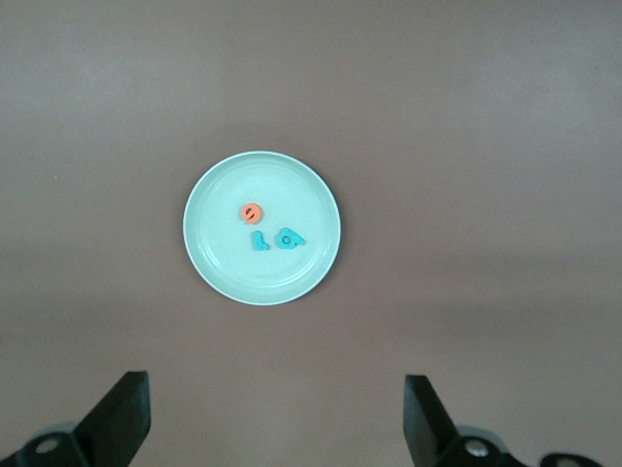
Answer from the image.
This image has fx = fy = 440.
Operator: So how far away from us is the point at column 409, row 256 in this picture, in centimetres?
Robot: 57.4 centimetres
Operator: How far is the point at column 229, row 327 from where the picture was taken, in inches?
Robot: 23.6 inches
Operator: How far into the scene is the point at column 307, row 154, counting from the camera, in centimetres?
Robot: 55.2 centimetres
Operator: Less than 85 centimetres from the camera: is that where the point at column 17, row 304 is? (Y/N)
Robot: Y
